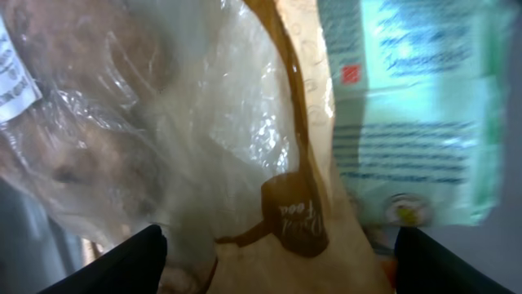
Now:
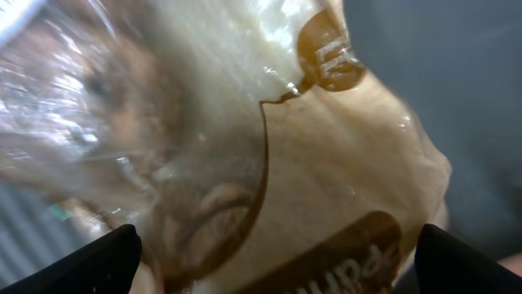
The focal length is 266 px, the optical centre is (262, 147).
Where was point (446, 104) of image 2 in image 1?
out of view
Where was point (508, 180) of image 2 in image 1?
out of view
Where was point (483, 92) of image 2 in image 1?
out of view
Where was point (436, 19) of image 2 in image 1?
out of view
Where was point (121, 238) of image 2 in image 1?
on the gripper
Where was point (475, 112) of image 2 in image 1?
out of view
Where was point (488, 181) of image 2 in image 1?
out of view
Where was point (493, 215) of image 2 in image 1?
out of view
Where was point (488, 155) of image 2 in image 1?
out of view
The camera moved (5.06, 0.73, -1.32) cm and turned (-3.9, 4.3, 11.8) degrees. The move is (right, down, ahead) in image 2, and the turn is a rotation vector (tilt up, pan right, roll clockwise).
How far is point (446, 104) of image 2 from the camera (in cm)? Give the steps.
Match in image 1: out of view, so can't triangulate
Depth ≈ 12.6 cm
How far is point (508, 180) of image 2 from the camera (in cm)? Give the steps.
Match in image 1: out of view, so can't triangulate
Depth ≈ 13.3 cm
